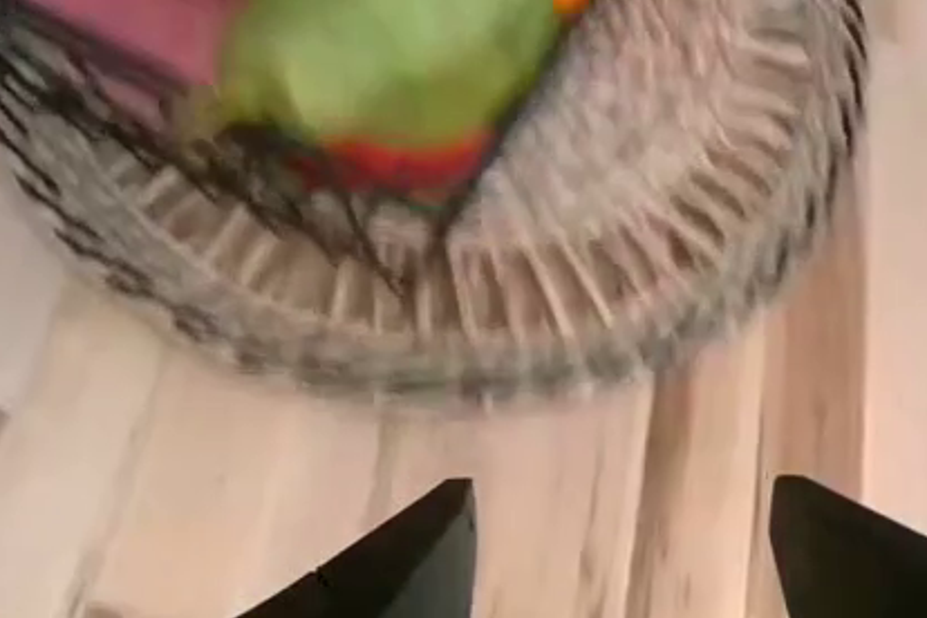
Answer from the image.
1. To center the gripper on the basket at x=108, y=191, go left or right? Use a full sentence.
Horizontally, the basket at x=108, y=191 is offset from the gripper to the left.
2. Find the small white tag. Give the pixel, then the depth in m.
I'd need a view that shows the small white tag, and this one doesn't.
